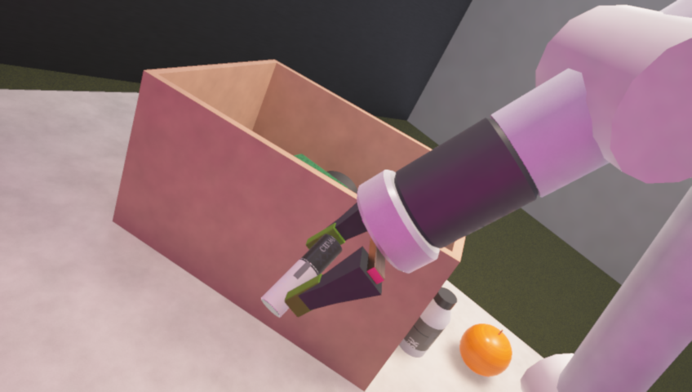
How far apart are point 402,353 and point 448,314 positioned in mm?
89

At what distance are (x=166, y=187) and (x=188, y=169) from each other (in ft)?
0.15

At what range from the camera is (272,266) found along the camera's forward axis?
0.50 metres

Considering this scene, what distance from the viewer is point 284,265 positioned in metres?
0.49

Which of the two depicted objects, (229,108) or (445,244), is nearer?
(445,244)

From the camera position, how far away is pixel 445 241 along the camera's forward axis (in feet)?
0.82

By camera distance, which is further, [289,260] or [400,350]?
[400,350]

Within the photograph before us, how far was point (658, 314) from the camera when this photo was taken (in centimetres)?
31.1

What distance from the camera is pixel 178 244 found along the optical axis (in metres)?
0.54

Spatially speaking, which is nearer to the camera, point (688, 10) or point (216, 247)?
point (688, 10)

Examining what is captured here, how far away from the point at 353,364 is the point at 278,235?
0.18 metres

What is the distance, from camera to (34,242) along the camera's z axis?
0.49m

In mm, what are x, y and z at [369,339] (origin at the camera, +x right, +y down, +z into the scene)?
(27, 166, 486)

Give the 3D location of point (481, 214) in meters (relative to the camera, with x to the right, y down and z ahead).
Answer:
(0.076, 0.010, 0.237)

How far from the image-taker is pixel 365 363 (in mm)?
500

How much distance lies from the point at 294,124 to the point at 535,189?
0.57 meters

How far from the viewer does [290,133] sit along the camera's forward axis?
76.0cm
